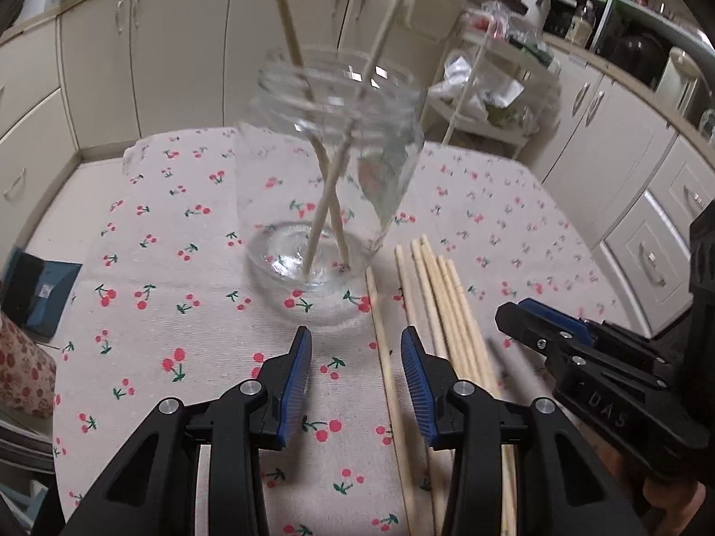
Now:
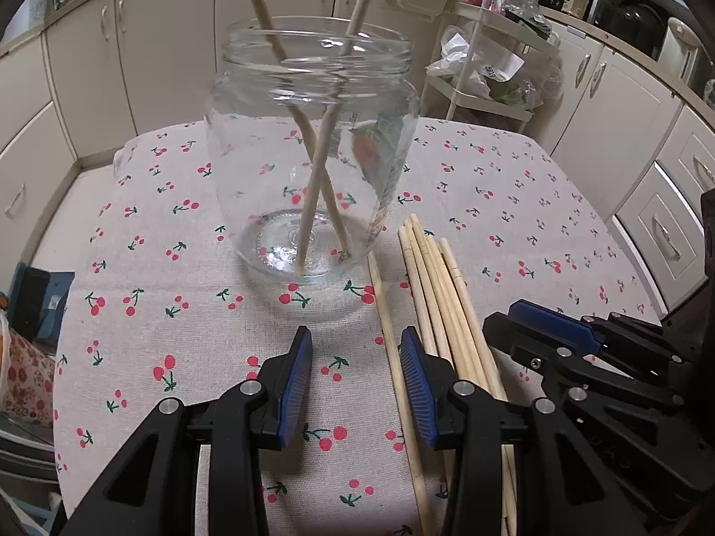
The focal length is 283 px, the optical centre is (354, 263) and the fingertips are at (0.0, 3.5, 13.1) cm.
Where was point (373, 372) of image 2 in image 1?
[367, 373]
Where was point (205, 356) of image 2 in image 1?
[213, 350]
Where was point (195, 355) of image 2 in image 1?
[204, 349]
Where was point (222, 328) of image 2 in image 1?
[231, 326]
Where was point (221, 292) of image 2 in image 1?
[231, 293]
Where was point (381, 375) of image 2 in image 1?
[374, 376]
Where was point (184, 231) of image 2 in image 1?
[195, 234]
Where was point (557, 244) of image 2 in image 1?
[540, 267]
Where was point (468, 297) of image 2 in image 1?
[467, 305]
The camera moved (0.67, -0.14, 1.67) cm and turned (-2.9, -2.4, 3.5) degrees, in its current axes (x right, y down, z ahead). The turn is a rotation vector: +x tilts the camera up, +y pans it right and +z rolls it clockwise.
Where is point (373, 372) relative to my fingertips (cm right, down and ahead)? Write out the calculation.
Match in image 1: (367, 373)
Lens distortion: small
With the camera's turn undone = (367, 373) rotated by (2.9, 2.4, -3.5) degrees = (385, 356)
Shift in y = 356 - 372 = -16 px
Pixels from centre = 356 - 263 = 93 px
Depth = (focal length * move down - pixels from centre * move ahead) / shift = (283 * (-0.14) - 93 * 1.67) / (-16) = (-39.62 - 155.31) / (-16) = -194.93 / (-16) = 12.2 cm
Right of the camera ≈ 0.9 cm
Down from the camera ≈ 5.0 cm
Offset = (right, down, depth) - fingertips = (0.9, 5.0, 12.2) - (0.0, 3.5, 13.1) = (0.9, 1.5, -0.9) cm
Is that point where the fingertips would close? maybe
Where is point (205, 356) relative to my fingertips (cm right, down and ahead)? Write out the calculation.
Match in image 1: (213, 350)
Lens distortion: too large to triangulate
Estimated depth ≈ 11.4 cm
Right of the camera ≈ -7.0 cm
Down from the camera ≈ 4.4 cm
Offset = (right, down, depth) - fingertips = (-7.0, 4.4, 11.4) - (0.0, 3.5, 13.1) = (-7.0, 0.9, -1.7) cm
Is that point where the fingertips would close? no
